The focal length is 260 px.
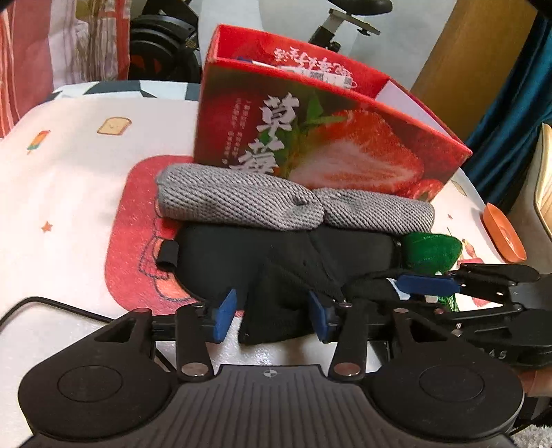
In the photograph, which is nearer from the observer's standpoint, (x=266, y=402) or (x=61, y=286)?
(x=266, y=402)

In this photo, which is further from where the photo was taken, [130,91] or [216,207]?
[130,91]

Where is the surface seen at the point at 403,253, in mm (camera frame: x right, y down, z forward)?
(140, 23, 248)

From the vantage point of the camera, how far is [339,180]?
251 millimetres

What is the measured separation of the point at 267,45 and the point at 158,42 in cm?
60.4

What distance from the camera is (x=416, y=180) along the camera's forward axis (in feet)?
0.867

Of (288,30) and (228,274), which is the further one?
(288,30)

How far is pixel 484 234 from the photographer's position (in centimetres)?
37.4

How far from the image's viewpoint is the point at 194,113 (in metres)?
0.329

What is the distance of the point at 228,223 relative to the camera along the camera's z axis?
0.206 meters

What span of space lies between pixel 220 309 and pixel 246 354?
7.4cm

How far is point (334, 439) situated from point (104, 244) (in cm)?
20.8

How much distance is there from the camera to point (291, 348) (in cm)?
17.3

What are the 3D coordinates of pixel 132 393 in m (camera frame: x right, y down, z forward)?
(-0.032, 0.037, 0.044)

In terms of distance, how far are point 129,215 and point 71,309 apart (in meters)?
0.098

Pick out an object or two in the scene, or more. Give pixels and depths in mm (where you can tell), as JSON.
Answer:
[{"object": "grey knit cloth", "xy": [242, 196], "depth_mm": 197}, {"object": "red strawberry box", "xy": [321, 138], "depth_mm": 207}, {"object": "black cable", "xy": [51, 304]}, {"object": "orange dish", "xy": [503, 234]}]

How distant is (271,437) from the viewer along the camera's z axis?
37 mm

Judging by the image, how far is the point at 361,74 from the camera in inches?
14.11
